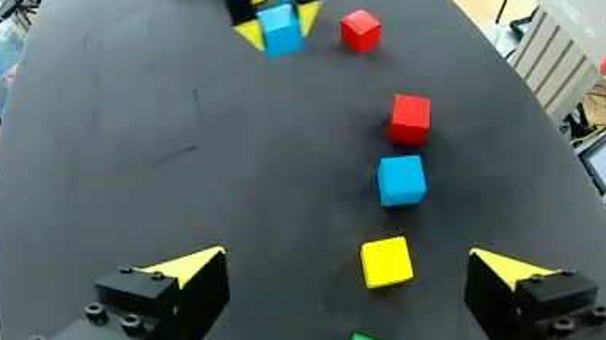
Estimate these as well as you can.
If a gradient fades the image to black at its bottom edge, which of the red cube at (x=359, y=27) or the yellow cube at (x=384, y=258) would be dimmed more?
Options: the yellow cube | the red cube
the yellow cube

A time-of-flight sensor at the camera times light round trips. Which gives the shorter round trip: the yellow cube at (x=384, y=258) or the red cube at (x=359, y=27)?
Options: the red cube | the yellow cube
the yellow cube

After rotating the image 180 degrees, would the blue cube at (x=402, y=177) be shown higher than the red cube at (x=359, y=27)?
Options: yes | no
yes

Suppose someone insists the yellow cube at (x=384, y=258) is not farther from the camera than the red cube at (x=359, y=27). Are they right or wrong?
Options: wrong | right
right

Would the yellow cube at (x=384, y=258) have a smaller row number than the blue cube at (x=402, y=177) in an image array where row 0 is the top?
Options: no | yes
no

